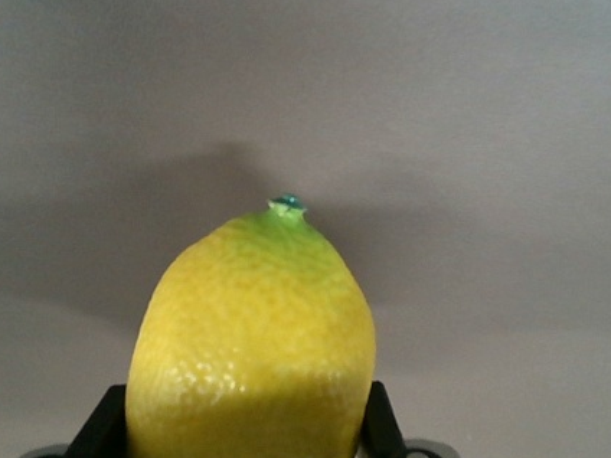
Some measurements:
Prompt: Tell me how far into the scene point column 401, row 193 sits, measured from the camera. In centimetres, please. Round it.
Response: Estimated at 18 cm.

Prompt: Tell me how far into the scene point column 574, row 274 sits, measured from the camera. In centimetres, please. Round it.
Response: Estimated at 19 cm.

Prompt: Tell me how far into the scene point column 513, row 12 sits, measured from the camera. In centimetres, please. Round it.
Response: Estimated at 14 cm.

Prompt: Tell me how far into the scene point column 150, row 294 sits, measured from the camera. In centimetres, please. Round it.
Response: Estimated at 20 cm.

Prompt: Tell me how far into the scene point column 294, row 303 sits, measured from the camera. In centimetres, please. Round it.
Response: Estimated at 14 cm.

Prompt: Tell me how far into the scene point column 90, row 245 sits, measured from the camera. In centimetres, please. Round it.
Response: Estimated at 19 cm.

